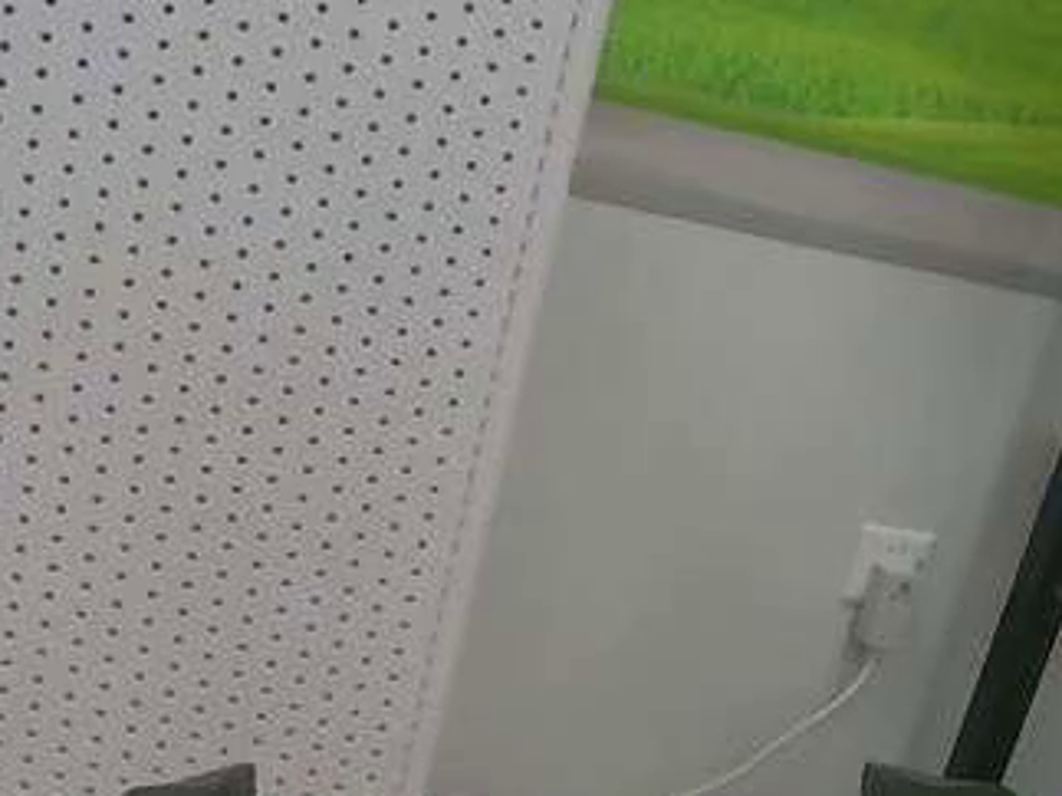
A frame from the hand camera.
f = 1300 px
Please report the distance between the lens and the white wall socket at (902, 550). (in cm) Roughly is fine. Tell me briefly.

About 132 cm.

